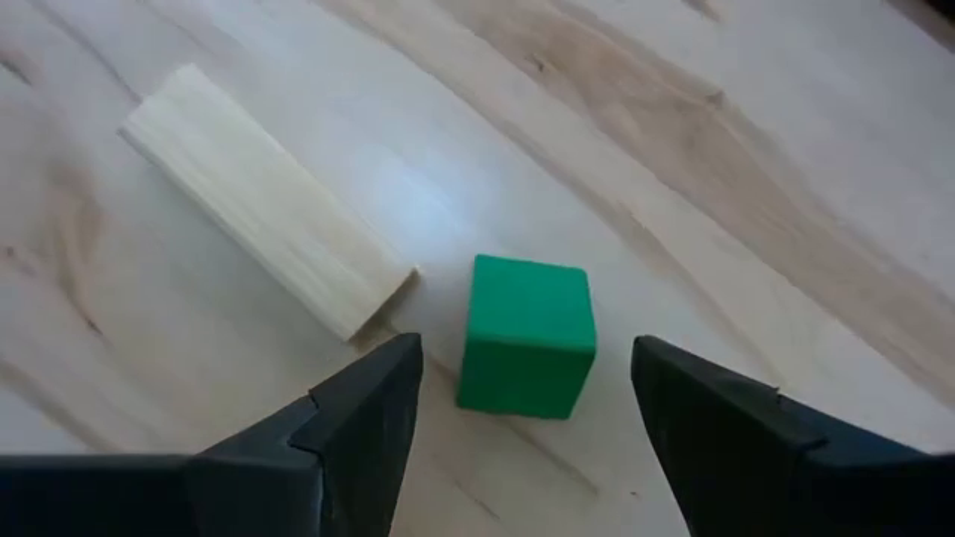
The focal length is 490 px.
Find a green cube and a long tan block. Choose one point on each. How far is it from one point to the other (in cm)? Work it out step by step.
Green cube: at (525, 336), depth ≈ 11.0 cm
Long tan block: at (269, 224), depth ≈ 12.2 cm
Gap across the image ≈ 6.9 cm
Depth gap = 12.2 − 11.0 = 1.2 cm
Total distance = √(gap across the image² + depth gap²) = √(6.9² + 1.2²) = 7.0 cm
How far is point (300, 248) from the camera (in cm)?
12.2
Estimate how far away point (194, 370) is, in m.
0.13
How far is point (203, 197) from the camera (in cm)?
12.0
